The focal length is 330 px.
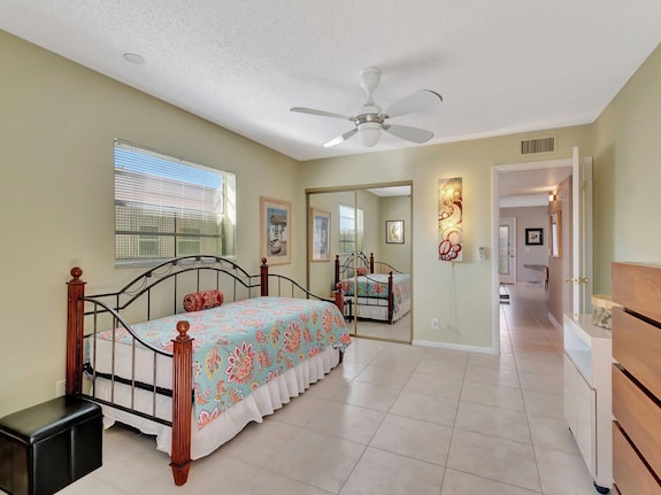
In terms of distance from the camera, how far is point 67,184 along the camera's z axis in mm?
2375

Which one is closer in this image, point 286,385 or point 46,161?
point 46,161

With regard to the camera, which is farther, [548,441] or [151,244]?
[151,244]

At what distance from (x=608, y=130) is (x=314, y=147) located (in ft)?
10.2

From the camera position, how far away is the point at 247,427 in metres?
2.44

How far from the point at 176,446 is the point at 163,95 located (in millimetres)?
2749

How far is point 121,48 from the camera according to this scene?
2226 millimetres

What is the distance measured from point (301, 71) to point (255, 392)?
2420 millimetres

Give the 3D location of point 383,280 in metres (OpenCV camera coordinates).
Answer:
(0.75, 0.47, 4.72)

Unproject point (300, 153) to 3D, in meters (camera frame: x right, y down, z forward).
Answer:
(-0.42, -1.34, 4.76)

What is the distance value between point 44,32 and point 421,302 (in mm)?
4260

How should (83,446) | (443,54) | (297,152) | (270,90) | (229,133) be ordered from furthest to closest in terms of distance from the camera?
(297,152) → (229,133) → (270,90) → (443,54) → (83,446)

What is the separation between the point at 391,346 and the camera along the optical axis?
4.37 m

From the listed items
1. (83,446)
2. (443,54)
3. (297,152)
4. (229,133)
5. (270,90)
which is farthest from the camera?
(297,152)

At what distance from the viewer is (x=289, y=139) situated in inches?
162

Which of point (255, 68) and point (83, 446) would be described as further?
point (255, 68)

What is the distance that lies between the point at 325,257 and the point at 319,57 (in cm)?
310

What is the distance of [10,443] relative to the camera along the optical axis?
5.75ft

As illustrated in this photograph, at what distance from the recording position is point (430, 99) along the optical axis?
2197mm

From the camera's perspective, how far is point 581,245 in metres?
3.11

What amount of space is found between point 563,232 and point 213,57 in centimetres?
524

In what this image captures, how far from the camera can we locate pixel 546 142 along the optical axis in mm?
3725

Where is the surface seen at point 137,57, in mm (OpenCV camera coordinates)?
(-1342, -1320, 2329)
